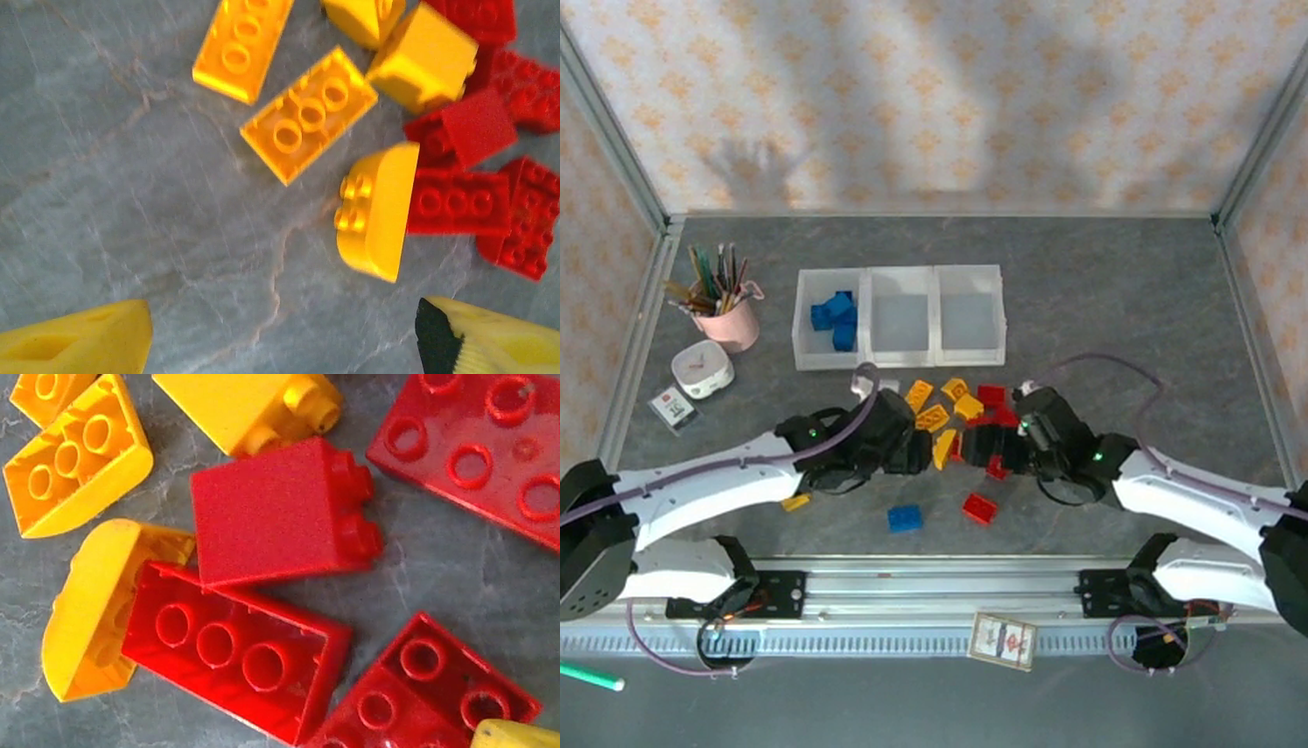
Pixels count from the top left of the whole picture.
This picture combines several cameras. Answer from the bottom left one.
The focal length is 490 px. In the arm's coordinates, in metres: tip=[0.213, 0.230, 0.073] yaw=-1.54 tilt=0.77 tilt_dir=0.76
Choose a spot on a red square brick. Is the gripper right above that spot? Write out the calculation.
Red square brick: at (400, 745)
Where the gripper would land: (306, 707)
Gap right in the image ≈ 0.023 m
Gap up in the image ≈ -0.007 m
Image right, in the arm's axes = (cos(yaw), sin(yaw)) = (cos(-1.54), sin(-1.54)) = (0.031, -1.000)
Image up, in the arm's axes = (-sin(yaw), cos(yaw)) = (1.000, 0.031)
Move = gap right × image right + gap up × image up = 0.023 × (0.031, -1.000) + (-0.007) × (1.000, 0.031) = (-0.006, -0.023) m
Goal = tip + move = (0.213, 0.230) + (-0.006, -0.023) = (0.207, 0.207) m
Distance to move = √((-0.006)² + (-0.023)²) = 0.024 m
Lined up (within 0.02 m)? 0.024 ≥ 0.02, so no
